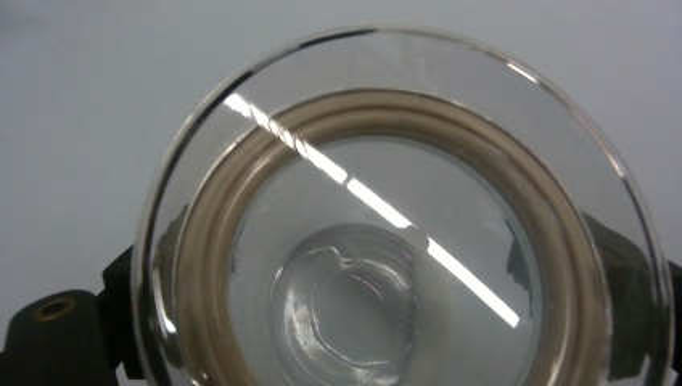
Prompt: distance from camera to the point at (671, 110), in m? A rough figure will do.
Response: 0.20 meters

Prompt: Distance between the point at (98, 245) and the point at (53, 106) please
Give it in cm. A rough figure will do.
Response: 9 centimeters

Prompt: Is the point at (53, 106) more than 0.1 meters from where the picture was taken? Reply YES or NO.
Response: YES

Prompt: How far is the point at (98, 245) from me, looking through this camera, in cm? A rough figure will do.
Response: 16 centimeters

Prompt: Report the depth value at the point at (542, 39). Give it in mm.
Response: 223 millimeters

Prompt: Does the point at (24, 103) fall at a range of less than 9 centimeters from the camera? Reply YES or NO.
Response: NO

